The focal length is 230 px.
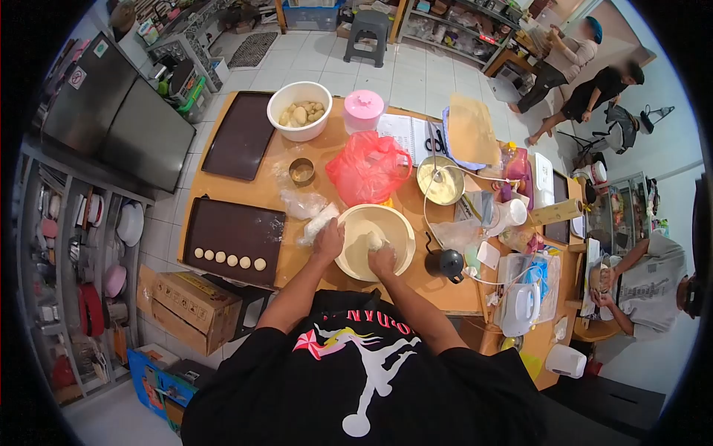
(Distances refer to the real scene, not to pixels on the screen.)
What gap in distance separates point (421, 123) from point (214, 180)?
803 mm

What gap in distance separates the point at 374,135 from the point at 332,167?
0.565ft

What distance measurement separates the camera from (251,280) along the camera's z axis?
2.133ft

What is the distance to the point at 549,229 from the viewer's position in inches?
32.94

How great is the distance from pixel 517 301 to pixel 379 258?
1.639ft

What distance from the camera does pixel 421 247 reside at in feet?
2.370

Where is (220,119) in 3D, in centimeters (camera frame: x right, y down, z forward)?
(-54.1, -42.9, 67.3)

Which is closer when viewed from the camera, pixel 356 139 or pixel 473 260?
pixel 356 139

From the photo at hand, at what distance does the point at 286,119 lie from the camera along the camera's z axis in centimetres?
72.1

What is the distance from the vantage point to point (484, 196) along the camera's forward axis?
623 millimetres

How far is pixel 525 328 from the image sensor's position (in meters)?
0.576

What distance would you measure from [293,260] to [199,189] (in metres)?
0.447

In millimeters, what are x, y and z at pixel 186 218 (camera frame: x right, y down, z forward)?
(-628, -48, 640)

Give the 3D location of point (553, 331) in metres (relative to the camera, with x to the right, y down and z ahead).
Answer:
(0.963, 0.504, 0.758)

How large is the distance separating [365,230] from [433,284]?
0.296 meters

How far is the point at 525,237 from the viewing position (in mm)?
645

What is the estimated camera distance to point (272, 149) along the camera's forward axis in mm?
729

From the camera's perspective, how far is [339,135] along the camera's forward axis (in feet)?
2.424

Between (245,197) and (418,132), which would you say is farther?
(418,132)

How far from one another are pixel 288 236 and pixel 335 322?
0.387 metres

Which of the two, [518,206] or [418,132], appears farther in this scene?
[418,132]
